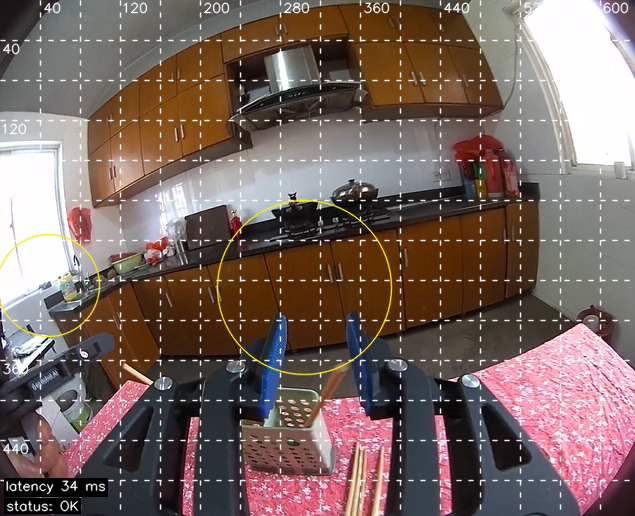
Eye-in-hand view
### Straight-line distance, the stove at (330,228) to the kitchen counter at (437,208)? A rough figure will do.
0.7 m

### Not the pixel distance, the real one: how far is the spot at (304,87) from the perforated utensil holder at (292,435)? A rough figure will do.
1.6 m

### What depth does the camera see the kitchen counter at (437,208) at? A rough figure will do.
1.4 m

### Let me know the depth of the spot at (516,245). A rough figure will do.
1.3 m

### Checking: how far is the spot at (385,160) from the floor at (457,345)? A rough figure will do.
1.4 m

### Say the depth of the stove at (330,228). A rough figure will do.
1.4 m

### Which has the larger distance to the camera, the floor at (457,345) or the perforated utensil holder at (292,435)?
the floor

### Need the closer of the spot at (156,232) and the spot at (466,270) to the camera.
the spot at (466,270)

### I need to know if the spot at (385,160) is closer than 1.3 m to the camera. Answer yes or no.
no

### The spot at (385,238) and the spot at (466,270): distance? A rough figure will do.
0.6 m

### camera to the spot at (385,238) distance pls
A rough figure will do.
1.3 m

